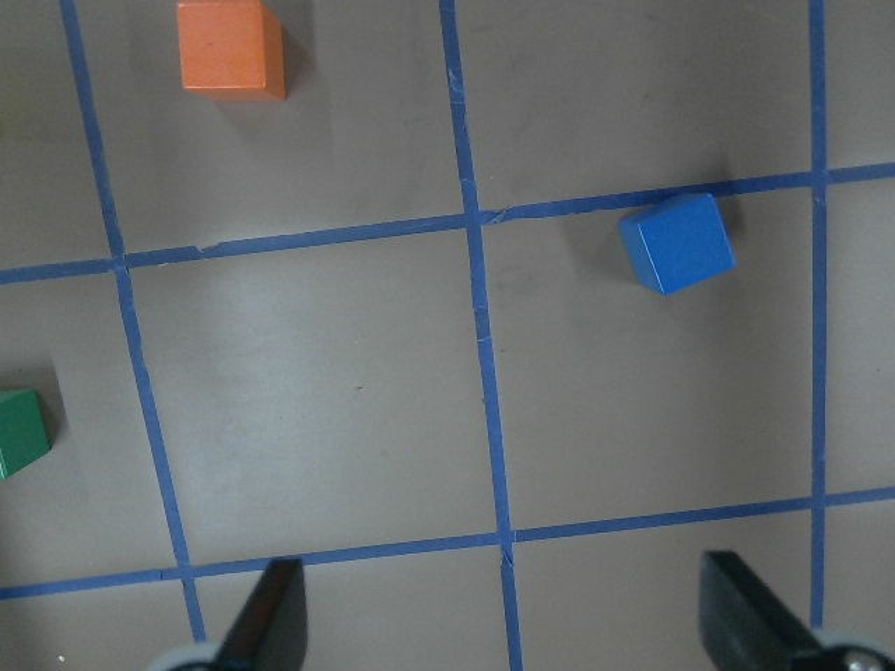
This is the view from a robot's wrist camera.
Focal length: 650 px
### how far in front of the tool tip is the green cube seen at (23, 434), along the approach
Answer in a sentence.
Depth-wise, along the approach, the green cube seen at (23, 434) lies in front of the fingers by 0.282 meters.

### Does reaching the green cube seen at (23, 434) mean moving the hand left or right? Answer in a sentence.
Horizontally, the green cube seen at (23, 434) is offset from the gripper to the left.

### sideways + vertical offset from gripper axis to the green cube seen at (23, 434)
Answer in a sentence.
The alignment correction needed for the green cube seen at (23, 434) in the tool frame is 0.307 meters left and 0.042 meters down.

